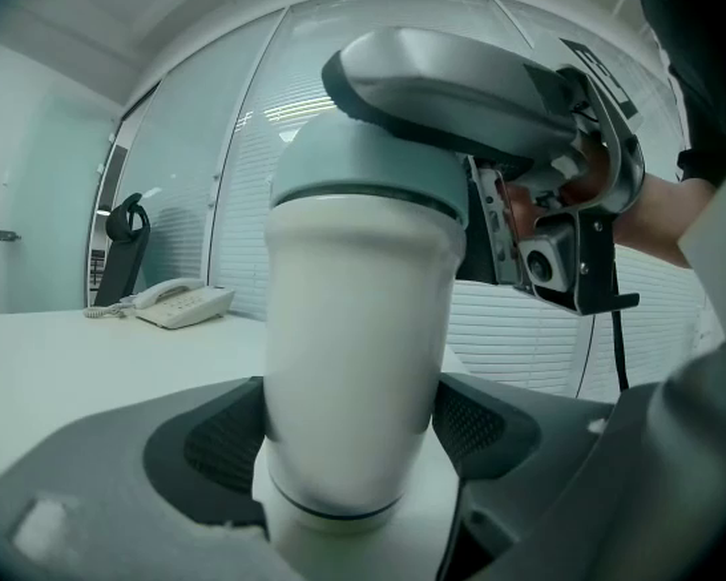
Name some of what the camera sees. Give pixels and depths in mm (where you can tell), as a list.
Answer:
- black office chair (124, 224)
- white travel cup (357, 331): 53 mm

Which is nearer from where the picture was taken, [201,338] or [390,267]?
[390,267]

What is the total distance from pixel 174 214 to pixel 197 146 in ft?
0.912

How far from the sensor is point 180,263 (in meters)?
0.547

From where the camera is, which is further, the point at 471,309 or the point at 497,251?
the point at 471,309

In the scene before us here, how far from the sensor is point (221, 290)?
1.458 ft

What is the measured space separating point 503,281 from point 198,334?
43.9cm

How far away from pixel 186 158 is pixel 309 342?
96.9 centimetres

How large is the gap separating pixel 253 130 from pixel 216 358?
67.4 cm

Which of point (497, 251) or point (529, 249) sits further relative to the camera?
point (497, 251)

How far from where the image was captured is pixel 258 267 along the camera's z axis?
19.74 inches

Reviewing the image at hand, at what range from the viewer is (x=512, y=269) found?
108 millimetres

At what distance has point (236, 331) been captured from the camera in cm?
35.8

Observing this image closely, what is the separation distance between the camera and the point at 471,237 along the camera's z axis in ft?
0.393

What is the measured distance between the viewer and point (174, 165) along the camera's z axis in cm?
53.5

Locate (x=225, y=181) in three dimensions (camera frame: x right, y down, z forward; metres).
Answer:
(-0.424, -0.338, 0.491)

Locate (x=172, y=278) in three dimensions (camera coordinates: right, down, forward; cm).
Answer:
(-70.3, -3.7, 56.0)

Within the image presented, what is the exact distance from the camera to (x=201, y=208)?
513 mm
